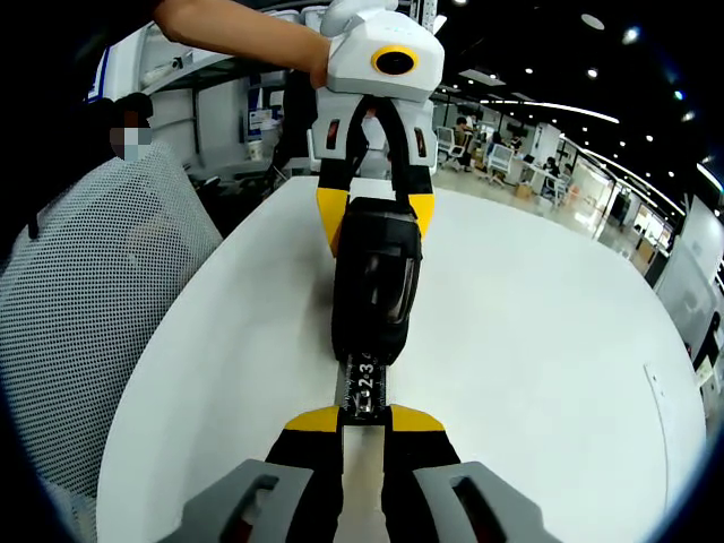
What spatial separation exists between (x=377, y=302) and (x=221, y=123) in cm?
244.1

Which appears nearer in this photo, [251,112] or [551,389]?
[551,389]

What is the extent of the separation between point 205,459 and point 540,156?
19.542 ft

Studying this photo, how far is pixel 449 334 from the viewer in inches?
6.72

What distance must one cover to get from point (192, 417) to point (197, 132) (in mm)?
2108

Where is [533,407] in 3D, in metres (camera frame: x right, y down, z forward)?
(0.119, 0.085, 0.124)

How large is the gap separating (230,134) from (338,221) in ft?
8.146

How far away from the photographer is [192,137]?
3.977 feet

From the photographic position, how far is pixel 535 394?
13.2cm

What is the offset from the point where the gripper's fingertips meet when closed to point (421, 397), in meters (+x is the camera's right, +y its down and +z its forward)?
(0.030, 0.004, 0.006)

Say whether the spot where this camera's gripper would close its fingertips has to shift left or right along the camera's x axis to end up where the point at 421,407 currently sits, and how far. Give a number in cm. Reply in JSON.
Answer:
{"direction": "right", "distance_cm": 2.9}

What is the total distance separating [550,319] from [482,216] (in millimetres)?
231

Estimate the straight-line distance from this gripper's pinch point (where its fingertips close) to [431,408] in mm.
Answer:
37

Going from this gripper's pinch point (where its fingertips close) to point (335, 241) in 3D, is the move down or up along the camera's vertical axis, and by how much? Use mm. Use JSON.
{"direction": "up", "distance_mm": 92}

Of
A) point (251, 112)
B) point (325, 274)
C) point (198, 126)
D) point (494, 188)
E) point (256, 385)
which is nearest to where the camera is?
point (256, 385)

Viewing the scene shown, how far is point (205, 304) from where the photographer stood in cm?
16.6

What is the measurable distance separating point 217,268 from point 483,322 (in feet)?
0.813

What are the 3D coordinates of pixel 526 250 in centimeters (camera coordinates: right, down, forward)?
(24.1, -5.7, 29.8)

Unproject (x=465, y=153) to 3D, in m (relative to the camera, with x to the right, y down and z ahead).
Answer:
(1.965, -2.668, 3.880)

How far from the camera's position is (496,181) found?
3.716 meters

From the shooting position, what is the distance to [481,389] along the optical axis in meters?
0.137

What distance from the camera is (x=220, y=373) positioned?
4.97 inches

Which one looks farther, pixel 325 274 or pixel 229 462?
pixel 325 274

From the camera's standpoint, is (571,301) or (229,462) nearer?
(229,462)

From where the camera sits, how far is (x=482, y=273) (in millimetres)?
236

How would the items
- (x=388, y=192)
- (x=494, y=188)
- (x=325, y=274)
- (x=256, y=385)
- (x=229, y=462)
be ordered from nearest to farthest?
1. (x=229, y=462)
2. (x=256, y=385)
3. (x=325, y=274)
4. (x=388, y=192)
5. (x=494, y=188)

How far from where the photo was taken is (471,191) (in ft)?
9.828
